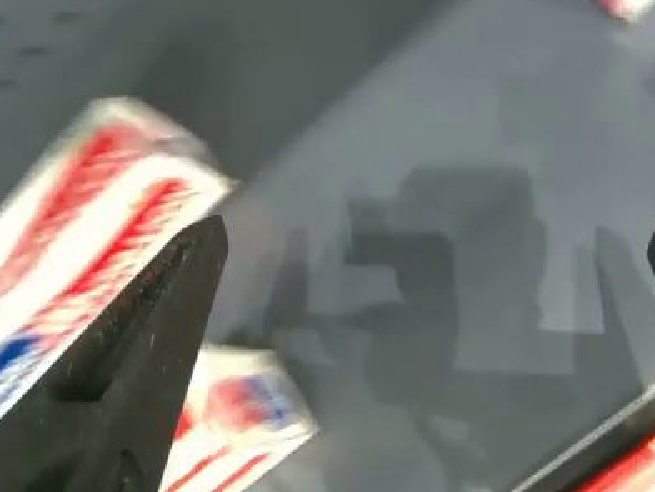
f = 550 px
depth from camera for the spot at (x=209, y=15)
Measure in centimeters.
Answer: 26.2 cm
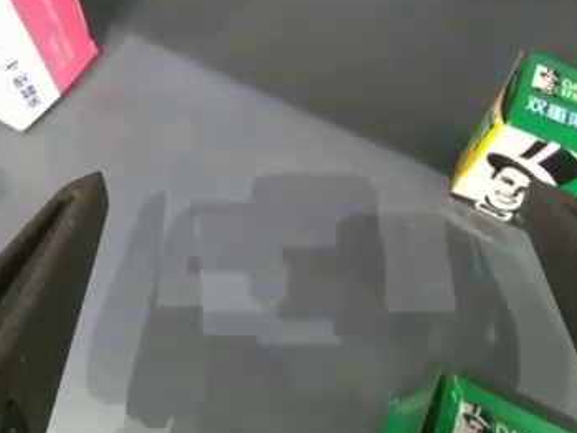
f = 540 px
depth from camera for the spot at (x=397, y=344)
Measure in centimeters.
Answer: 17.9 cm
